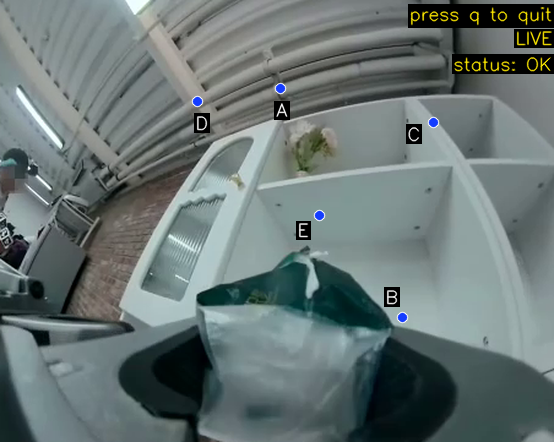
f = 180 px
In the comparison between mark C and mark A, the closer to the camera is mark C.
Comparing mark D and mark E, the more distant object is mark D.
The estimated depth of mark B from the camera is 34.2 cm.
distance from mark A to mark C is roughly 101.5 cm
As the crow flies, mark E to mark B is 31.5 cm.
